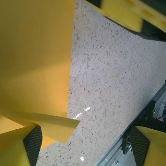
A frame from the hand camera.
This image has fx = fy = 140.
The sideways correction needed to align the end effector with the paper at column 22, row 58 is 4.9 cm left.
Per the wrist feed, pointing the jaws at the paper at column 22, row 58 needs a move up.
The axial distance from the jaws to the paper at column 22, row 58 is 3.1 cm.
